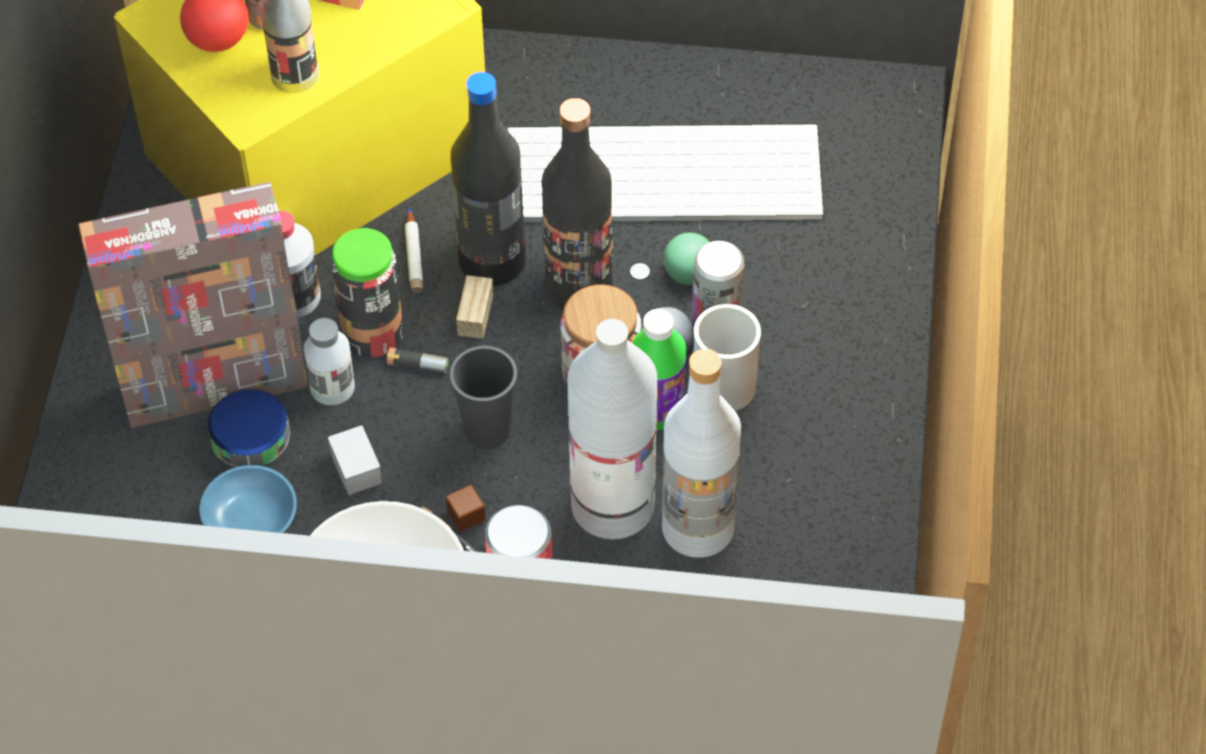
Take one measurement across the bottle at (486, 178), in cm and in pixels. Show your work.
Actual size ~ 7.4 cm
Endpoints: (452, 181), (521, 177)
Size in the image = sqrt((521 - 452)**2 + (181 - 177)**2) = 69 px
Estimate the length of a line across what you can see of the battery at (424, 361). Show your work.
Actual size ~ 6.7 cm
Endpoints: (387, 355), (447, 366)
Size in the image = sqrt((447 - 387)**2 + (366 - 355)**2) = 61 px
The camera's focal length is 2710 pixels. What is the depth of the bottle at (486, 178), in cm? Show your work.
Distance = focal length * actual size / size in the image = 2710 * 7.4 / 69 = 290.6 cm
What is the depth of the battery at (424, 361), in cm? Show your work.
Distance = focal length * actual size / size in the image = 2710 * 6.7 / 61 = 297.7 cm
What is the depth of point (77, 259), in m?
3.213
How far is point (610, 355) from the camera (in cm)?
262.3
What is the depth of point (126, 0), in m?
4.210
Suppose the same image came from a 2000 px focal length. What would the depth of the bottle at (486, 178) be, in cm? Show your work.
Distance = focal length * actual size / size in the image = 2000 * 7.4 / 69 = 214.5 cm
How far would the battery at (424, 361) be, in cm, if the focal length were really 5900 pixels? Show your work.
Distance = focal length * actual size / size in the image = 5900 * 6.7 / 61 = 648.0 cm
